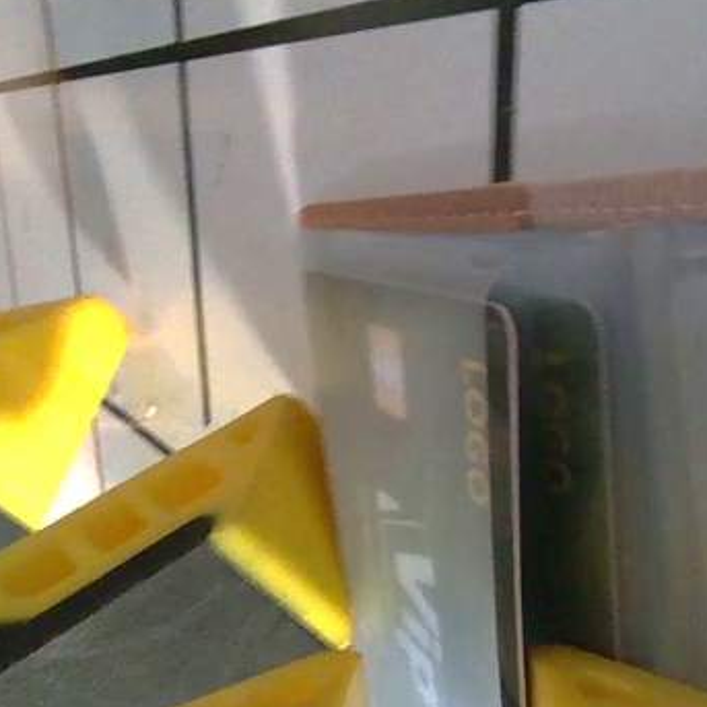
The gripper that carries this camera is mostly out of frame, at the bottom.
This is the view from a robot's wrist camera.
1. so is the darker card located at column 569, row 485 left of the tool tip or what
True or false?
false
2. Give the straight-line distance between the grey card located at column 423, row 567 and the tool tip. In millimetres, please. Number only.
16
